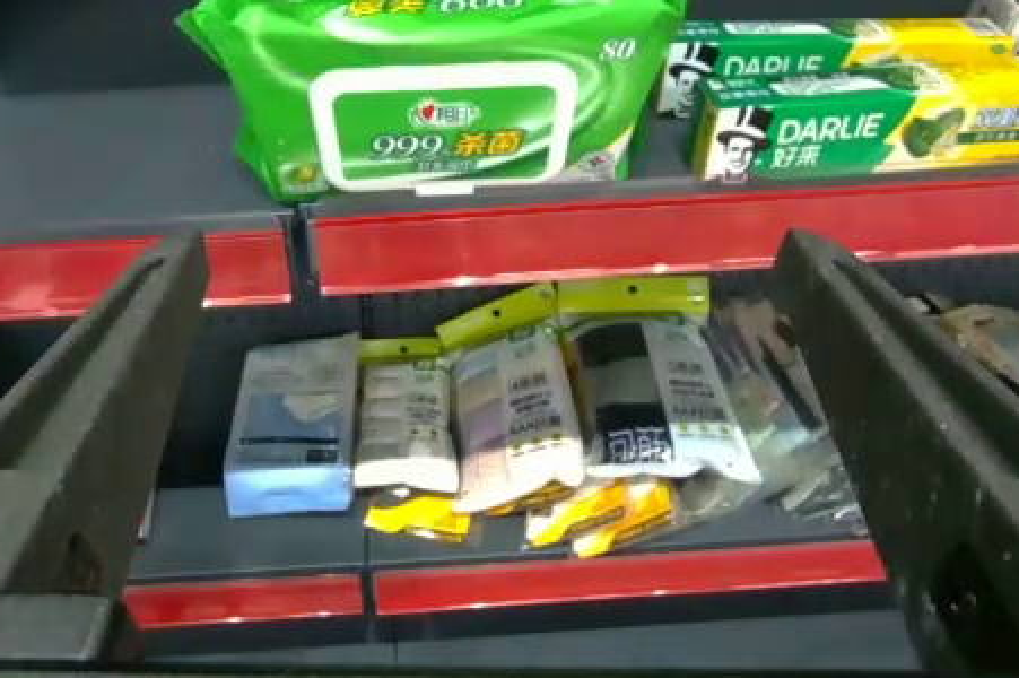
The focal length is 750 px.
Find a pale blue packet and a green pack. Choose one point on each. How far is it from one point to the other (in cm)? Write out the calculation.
Pale blue packet: at (290, 439), depth ≈ 72.4 cm
Green pack: at (450, 75), depth ≈ 31.2 cm
Offset in the image plane ≈ 27.9 cm
Depth offset = 72.4 − 31.2 = 41.2 cm
Total distance = √(offset in the image plane² + depth offset²) = √(27.9² + 41.2²) = 49.8 cm
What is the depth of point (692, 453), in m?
0.62
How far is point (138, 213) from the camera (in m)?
0.39
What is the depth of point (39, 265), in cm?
38.9
